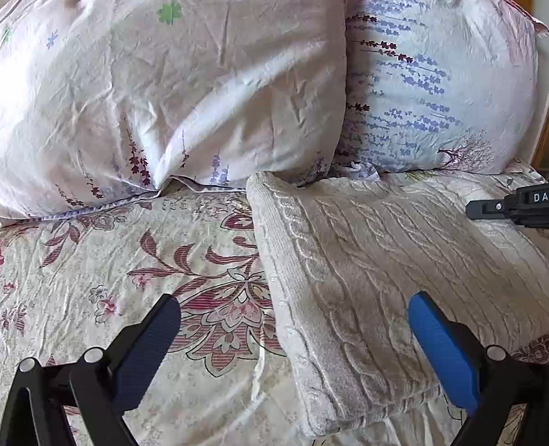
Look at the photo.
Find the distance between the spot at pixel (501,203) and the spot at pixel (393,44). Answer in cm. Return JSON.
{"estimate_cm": 22.7}

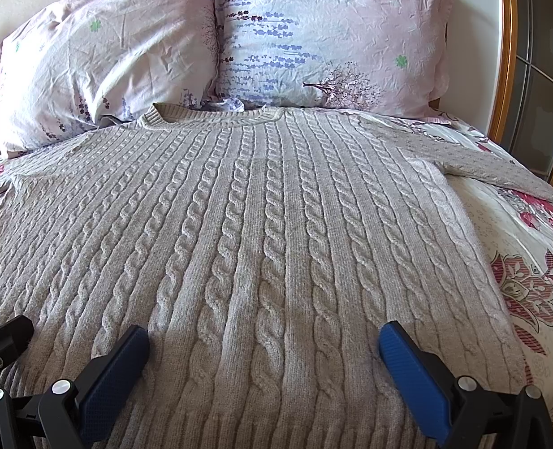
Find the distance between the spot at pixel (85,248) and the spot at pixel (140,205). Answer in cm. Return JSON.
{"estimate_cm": 5.7}

